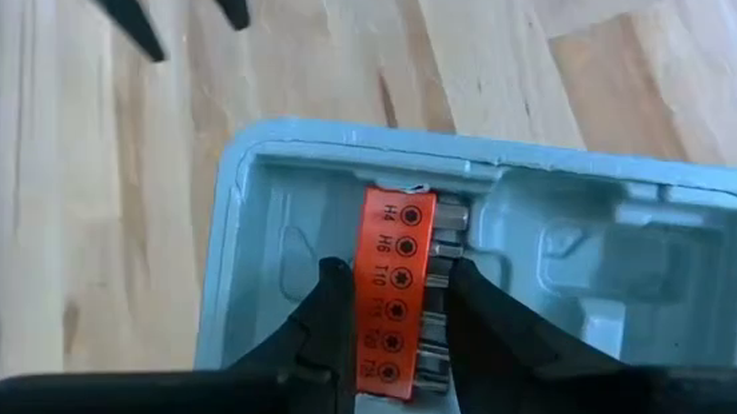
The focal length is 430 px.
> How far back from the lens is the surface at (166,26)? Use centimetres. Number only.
24.1
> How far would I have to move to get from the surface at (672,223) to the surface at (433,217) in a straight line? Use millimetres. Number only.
52
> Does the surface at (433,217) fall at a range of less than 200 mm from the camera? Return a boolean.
true
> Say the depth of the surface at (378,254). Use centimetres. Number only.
9.4
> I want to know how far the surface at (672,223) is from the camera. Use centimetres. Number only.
9.5
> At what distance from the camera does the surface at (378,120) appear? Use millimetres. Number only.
190
